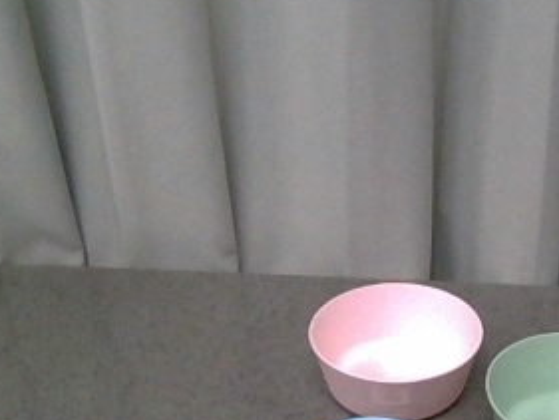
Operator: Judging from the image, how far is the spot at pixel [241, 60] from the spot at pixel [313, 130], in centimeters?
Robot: Around 7.7 centimeters.
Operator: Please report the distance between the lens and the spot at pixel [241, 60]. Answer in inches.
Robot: Around 25.3 inches.
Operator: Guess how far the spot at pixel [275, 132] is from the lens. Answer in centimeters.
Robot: Around 66.2 centimeters.
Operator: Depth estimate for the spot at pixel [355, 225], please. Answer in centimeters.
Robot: Around 67.7 centimeters.
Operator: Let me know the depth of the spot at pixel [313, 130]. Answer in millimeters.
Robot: Around 648 millimeters.
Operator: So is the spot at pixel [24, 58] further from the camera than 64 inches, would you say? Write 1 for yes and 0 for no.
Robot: 0
